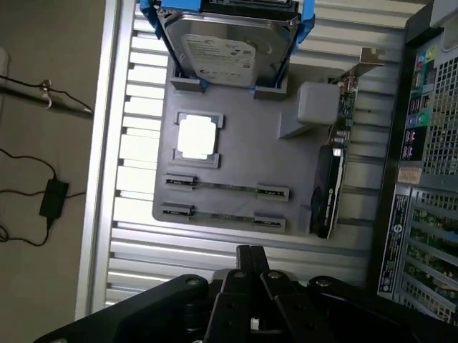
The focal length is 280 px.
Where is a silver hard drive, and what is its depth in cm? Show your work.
Pixel: (225, 53)
Opposite edges: (171, 43), (285, 57)
Size in the image = sqrt((285 - 171)^2 + (57 - 43)^2) = 115 px
True size: about 9.6 cm
Distance from the camera = focal length * true size / size in the image = 280 * 9.6 / 115 = 23.4 cm
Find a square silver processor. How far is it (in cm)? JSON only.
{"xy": [197, 136], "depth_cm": 32.7}
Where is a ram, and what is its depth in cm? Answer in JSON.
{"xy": [218, 214], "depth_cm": 34.4}
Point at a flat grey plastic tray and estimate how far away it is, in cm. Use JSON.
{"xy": [244, 153], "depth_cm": 33.9}
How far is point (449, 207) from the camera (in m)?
0.266
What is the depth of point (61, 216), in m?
1.216
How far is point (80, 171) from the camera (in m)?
1.200
